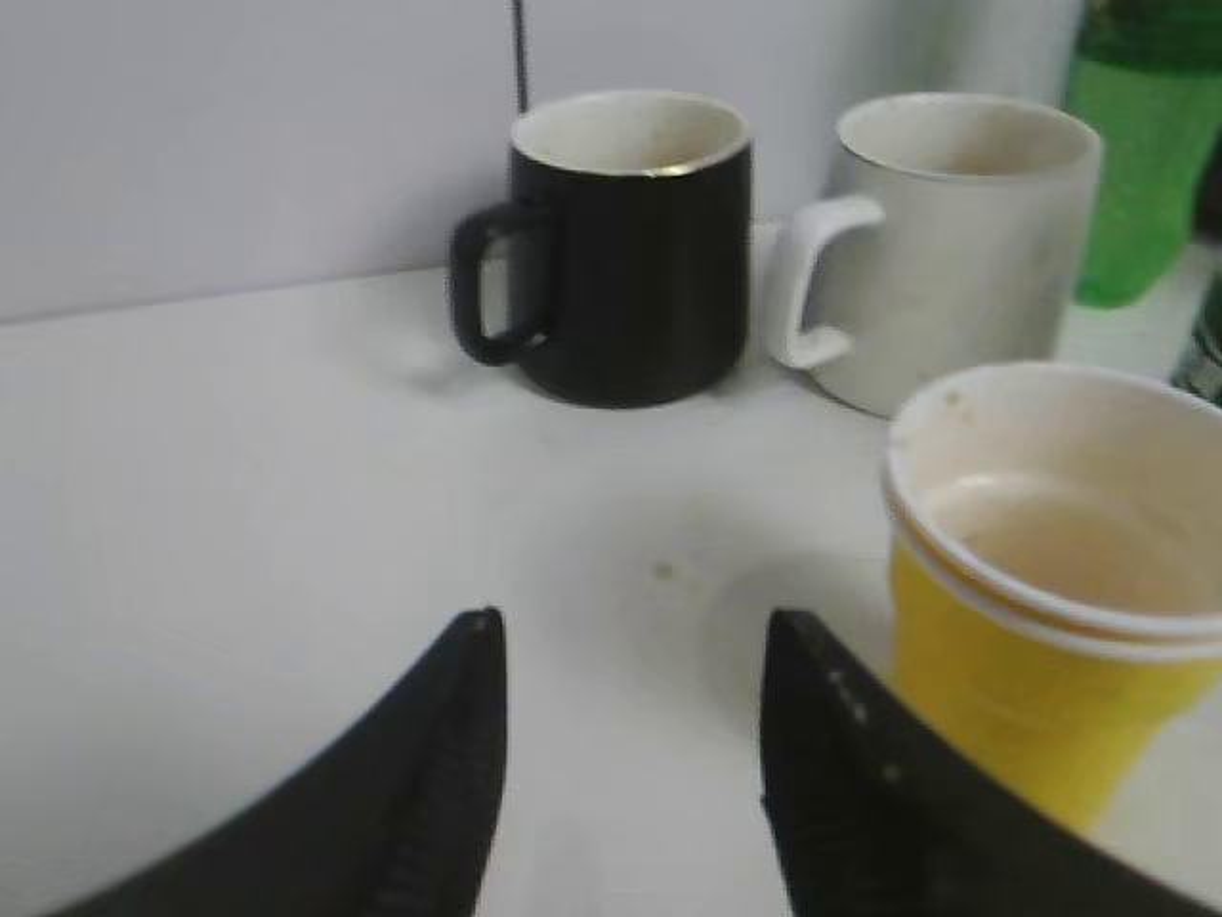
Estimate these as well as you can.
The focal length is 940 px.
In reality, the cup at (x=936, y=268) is ninety-three millimetres wide.
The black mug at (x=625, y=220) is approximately one hundred one millimetres in width.
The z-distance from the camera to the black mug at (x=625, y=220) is two hundred ninety-four millimetres.
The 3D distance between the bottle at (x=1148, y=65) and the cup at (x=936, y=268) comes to one hundred twenty-three millimetres.
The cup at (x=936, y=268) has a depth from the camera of two hundred eighty-nine millimetres.
